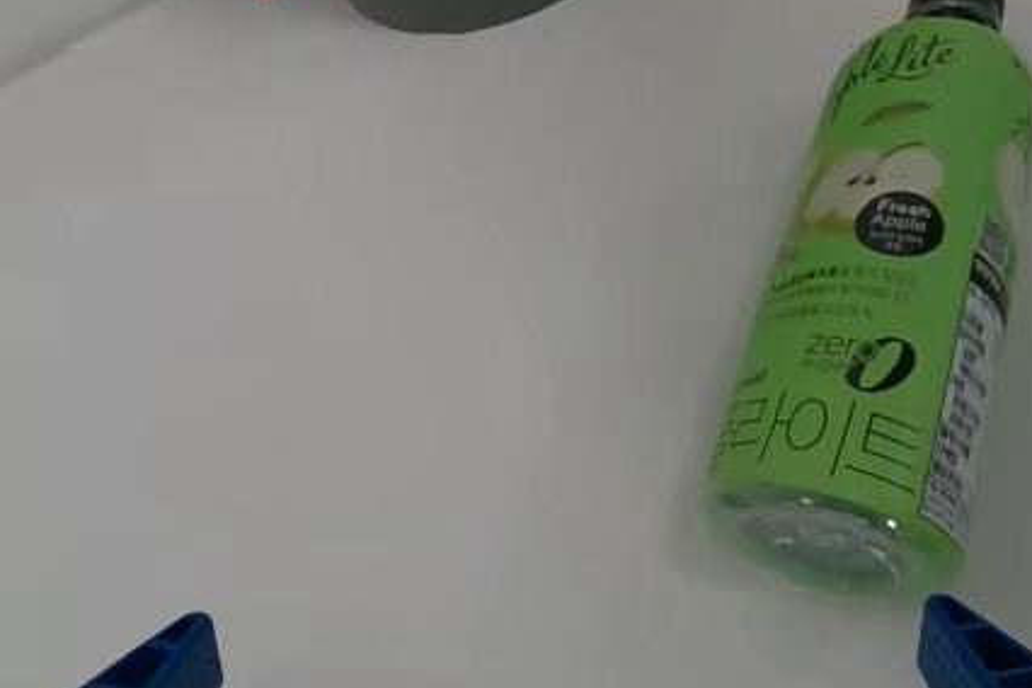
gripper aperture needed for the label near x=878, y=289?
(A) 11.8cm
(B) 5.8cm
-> (B) 5.8cm
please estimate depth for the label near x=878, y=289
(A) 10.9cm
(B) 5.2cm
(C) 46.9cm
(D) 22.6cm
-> (D) 22.6cm
